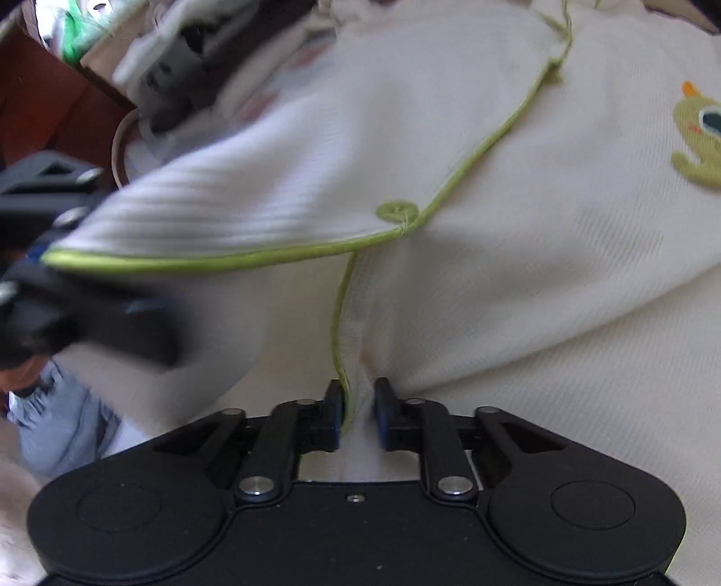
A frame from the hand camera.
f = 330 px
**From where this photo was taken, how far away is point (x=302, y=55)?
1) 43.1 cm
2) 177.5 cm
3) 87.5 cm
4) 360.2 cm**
1)

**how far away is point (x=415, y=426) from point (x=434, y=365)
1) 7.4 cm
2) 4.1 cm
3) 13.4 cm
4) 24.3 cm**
2)

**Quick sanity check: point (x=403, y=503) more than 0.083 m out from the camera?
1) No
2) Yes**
1)

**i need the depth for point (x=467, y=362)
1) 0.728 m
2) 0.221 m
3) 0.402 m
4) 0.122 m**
4)

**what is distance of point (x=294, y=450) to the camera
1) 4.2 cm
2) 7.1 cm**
2)

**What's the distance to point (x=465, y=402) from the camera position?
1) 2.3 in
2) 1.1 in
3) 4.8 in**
3)

